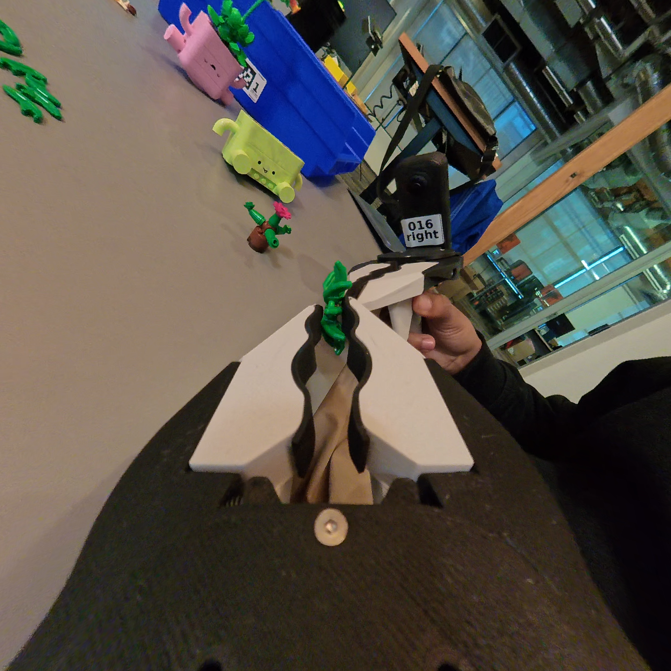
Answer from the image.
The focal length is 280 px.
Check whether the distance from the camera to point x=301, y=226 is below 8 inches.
no
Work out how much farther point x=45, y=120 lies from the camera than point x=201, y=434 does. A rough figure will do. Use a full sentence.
Point x=45, y=120 is farther from the camera than point x=201, y=434 by 3 inches.
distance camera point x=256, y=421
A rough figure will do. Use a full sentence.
From the viewpoint of this photo, point x=256, y=421 is 3 inches away.
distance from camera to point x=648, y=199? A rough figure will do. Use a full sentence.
The camera sees point x=648, y=199 at a depth of 157 inches.
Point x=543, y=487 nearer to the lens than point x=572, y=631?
no
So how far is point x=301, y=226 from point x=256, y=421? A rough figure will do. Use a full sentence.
Going straight from point x=301, y=226 to point x=256, y=421 covers 11 inches.
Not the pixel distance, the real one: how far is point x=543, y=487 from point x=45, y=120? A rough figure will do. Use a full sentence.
Point x=543, y=487 and point x=45, y=120 are 10 inches apart.
